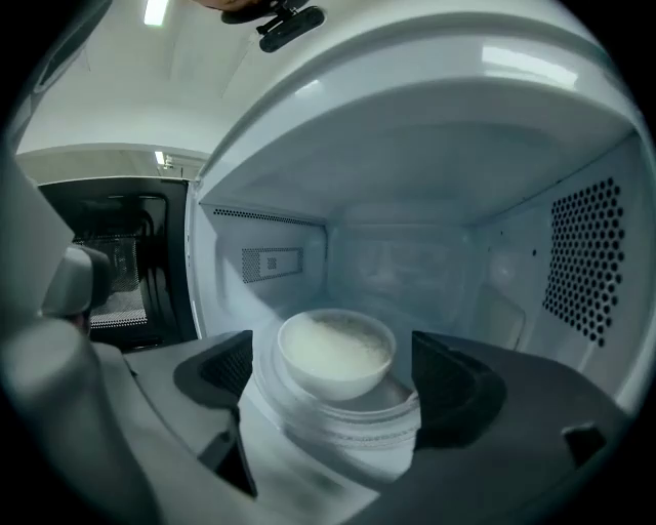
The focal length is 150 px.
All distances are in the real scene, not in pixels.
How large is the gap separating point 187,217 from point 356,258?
11.18 inches

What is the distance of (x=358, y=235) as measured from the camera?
0.304m

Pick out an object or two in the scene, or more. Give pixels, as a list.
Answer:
- turntable (360, 436)

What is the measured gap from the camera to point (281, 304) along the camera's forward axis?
0.263 m

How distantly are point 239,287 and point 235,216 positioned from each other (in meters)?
0.105

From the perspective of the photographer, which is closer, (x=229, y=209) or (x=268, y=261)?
(x=229, y=209)

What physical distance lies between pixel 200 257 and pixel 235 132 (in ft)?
0.455

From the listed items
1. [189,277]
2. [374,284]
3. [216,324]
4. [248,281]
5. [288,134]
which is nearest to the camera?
[288,134]

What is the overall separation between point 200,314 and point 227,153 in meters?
0.179

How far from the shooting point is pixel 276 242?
25.6 centimetres

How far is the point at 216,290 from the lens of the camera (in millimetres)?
166

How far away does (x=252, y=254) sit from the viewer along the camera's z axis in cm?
22.6

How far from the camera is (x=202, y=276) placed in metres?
0.150

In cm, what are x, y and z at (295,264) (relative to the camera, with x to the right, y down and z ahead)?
(-6.6, 0.5, 30.5)

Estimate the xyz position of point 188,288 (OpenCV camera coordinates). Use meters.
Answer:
(-0.165, 0.032, 0.143)

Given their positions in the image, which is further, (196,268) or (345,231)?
(345,231)

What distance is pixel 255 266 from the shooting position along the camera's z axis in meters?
0.234

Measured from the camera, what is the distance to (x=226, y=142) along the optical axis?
0.077 meters
